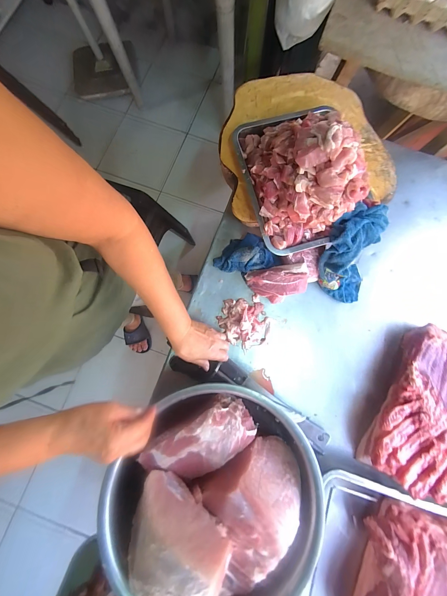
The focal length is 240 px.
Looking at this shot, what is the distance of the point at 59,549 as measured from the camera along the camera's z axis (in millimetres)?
1261

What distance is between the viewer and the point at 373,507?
0.585 meters

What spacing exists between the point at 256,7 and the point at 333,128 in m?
0.914

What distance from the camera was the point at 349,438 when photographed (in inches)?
23.80

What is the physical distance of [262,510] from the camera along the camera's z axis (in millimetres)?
454

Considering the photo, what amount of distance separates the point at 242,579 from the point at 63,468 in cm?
125.3

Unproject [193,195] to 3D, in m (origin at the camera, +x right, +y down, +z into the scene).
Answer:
(-0.161, -0.585, 1.267)

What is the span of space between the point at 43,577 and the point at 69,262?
62.96 inches

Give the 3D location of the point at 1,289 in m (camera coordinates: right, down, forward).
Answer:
(-0.157, -0.011, 0.181)

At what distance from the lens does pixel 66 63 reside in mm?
1272

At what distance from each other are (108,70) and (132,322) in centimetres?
139.4

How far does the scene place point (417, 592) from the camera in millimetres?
505

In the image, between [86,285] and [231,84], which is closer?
[86,285]

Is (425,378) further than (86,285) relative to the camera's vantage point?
Yes

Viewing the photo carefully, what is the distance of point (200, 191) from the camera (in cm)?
126.4

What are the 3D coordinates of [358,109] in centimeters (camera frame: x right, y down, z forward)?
(33.2, -46.8, 51.2)

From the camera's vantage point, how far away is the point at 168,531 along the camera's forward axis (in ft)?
1.424

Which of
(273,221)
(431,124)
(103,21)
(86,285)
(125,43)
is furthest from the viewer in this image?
(125,43)

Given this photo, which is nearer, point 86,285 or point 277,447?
point 86,285

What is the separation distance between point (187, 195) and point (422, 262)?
1085mm

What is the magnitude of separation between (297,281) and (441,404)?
0.390 m

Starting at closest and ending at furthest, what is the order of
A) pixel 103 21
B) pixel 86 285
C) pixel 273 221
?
pixel 86 285 < pixel 273 221 < pixel 103 21

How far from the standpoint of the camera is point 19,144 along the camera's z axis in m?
0.155
